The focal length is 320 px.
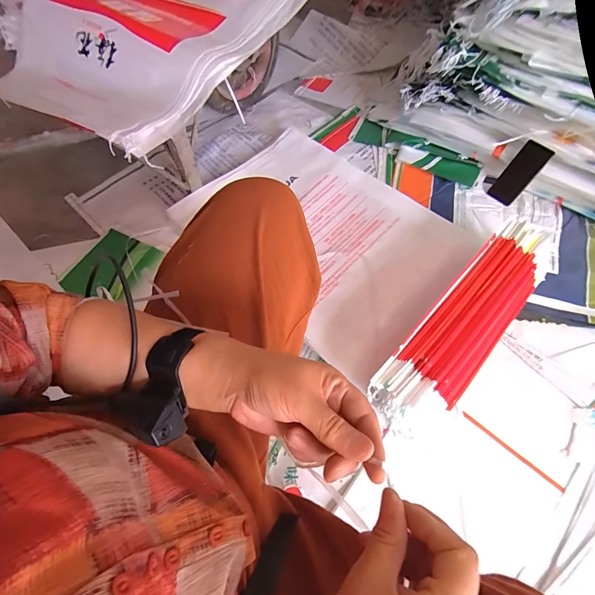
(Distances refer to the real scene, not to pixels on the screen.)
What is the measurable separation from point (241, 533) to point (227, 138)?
115.3 centimetres

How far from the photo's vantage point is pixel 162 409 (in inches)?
10.12

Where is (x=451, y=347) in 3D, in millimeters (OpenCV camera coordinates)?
(292, 95, 611)

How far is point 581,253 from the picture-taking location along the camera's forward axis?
0.856 m

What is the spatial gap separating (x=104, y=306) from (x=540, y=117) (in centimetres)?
107.8

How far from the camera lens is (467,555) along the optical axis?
0.199 m

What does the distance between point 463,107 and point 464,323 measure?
0.708 meters

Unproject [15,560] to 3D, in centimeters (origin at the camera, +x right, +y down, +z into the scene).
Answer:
(-13.6, 12.7, 15.6)

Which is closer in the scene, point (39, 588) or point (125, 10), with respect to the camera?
point (39, 588)

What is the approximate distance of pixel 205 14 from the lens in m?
0.740

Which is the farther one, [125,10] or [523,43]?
[523,43]

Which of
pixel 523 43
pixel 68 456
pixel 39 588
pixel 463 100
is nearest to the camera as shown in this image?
pixel 39 588

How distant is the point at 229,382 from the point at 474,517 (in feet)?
1.948

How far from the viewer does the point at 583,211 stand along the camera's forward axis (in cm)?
90.0

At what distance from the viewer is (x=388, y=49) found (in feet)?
4.297

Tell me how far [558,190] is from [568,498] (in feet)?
2.528

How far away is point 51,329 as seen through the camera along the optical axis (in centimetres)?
30.0

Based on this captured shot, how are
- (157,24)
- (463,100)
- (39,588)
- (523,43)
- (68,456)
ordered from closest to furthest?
(39,588) → (68,456) → (157,24) → (523,43) → (463,100)

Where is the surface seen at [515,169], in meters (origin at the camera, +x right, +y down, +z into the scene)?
(0.617, -0.360, 0.911)

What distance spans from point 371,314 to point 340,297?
8.4cm

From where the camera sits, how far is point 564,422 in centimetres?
67.4

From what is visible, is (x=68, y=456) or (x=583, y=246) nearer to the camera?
(x=68, y=456)

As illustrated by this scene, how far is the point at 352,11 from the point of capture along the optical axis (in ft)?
5.380
